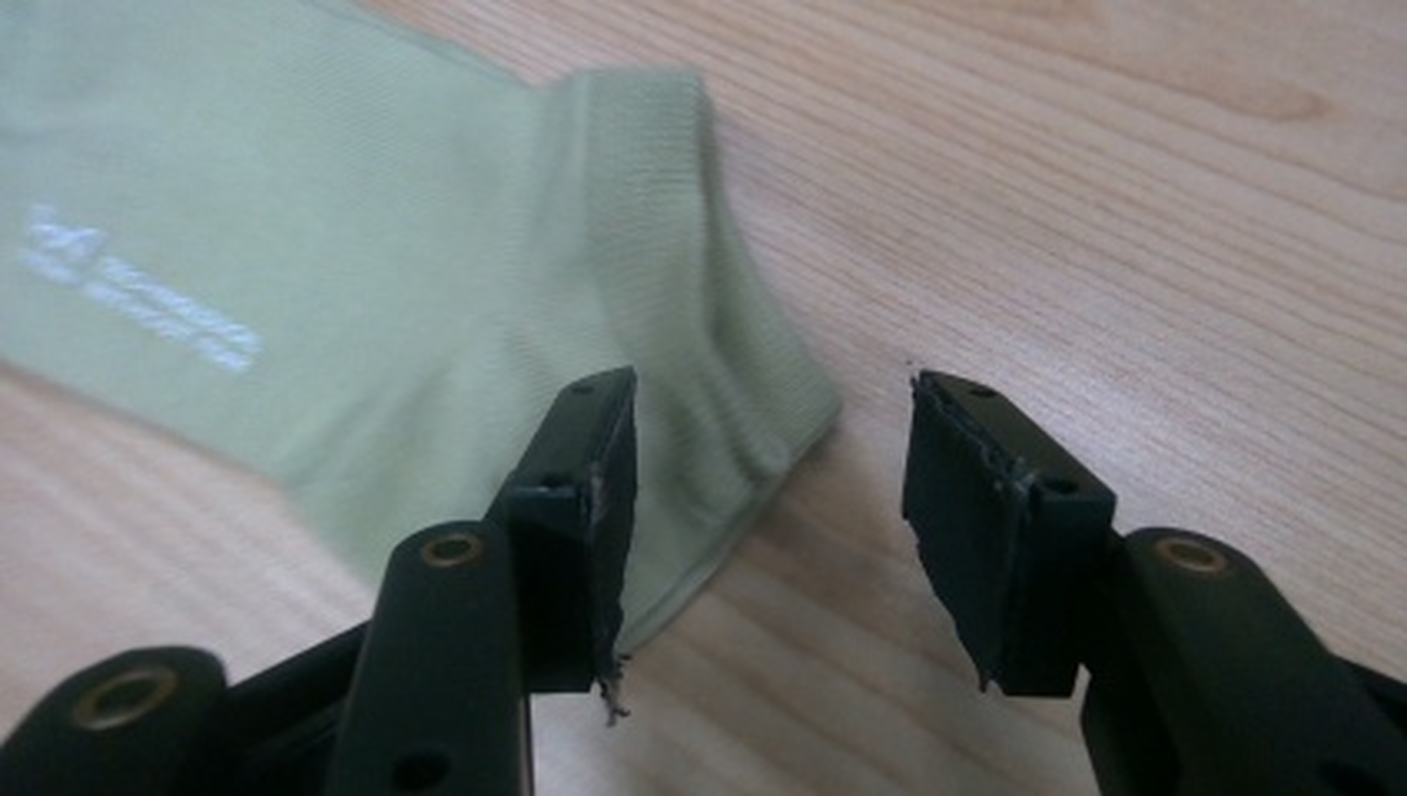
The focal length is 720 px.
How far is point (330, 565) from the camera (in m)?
0.116
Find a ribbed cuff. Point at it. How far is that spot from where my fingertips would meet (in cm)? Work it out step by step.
Where the fingertips would meet: pixel (759, 439), depth ≈ 11.2 cm
Ribbed cuff: pixel (665, 250), depth ≈ 12.4 cm
Forward = object depth − fingertip depth = 12.4 − 11.2 = 1.2 cm
Right of the fingertips ≈ -1.5 cm
Down from the fingertips ≈ -3.2 cm
Distance = √(forward² + right² + down²) = √(1.2² + (-1.5)² + (-3.2)²) = 3.7 cm
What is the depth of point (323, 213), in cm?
13.1
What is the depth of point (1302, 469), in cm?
12.0
